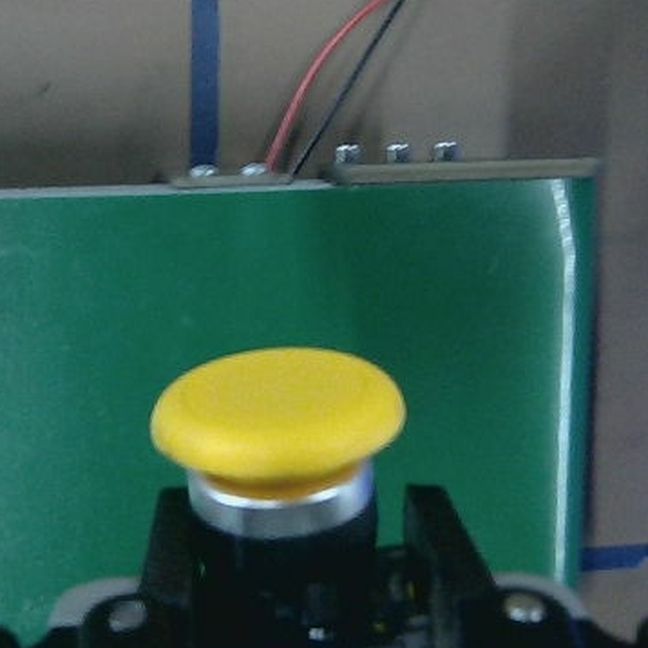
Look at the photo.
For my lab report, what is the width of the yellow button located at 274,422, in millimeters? 44
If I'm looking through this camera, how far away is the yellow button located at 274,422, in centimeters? 14.2
